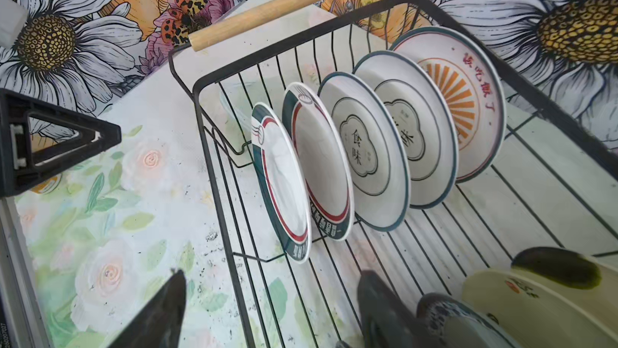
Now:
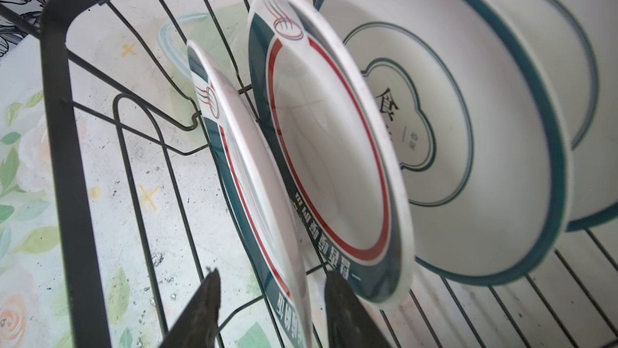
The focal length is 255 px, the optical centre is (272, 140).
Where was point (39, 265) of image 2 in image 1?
[133, 237]
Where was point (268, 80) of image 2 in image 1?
[293, 126]
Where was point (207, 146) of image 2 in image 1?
[251, 163]
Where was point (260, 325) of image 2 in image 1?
[280, 279]
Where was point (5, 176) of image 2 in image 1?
[112, 179]
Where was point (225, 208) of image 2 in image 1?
[260, 204]
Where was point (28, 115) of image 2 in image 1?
[130, 141]
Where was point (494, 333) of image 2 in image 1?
[430, 287]
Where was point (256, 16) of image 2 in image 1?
[289, 91]
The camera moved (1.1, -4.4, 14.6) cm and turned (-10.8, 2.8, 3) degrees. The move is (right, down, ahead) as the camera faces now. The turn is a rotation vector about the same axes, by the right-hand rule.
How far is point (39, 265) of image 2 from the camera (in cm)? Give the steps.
In image 1: (133, 237)
Lens distortion: small, but non-square pixels can throw off triangulation
Depth by eye ≈ 26.6 cm
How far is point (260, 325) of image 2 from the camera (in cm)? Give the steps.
In image 1: (280, 279)
Lens distortion: small, but non-square pixels can throw off triangulation
Depth by eye ≈ 22.1 cm
